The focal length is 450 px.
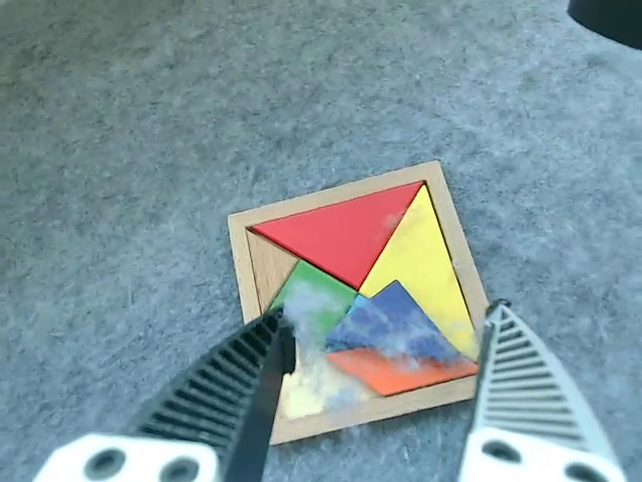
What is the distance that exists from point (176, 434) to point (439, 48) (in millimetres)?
264

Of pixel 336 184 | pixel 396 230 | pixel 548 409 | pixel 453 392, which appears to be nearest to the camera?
pixel 548 409

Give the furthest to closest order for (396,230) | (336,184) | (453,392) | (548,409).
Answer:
1. (336,184)
2. (396,230)
3. (453,392)
4. (548,409)

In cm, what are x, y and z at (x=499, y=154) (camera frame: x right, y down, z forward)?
(9.8, -4.7, 24.9)

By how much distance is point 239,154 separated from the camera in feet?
0.893

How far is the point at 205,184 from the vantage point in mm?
269

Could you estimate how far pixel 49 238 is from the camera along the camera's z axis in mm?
272

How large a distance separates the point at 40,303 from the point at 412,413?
8.39 inches

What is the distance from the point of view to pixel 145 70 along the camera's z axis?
30.1 cm

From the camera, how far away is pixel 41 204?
0.919ft

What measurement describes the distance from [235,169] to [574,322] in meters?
0.197

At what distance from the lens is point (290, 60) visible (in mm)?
288

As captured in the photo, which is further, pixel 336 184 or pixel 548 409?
pixel 336 184

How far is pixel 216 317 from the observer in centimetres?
24.4

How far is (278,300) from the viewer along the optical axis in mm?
232

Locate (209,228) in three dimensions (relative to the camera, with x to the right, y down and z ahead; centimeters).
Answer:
(-6.4, -0.7, 26.0)

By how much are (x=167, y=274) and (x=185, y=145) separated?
3.21 inches

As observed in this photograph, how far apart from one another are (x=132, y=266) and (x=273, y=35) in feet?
0.559

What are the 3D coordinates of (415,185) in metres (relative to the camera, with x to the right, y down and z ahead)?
(0.051, -0.029, 0.241)

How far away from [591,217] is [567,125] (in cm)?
5.4

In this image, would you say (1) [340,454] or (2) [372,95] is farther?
(2) [372,95]

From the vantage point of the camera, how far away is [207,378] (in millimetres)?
98

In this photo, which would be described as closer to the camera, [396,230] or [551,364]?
[551,364]
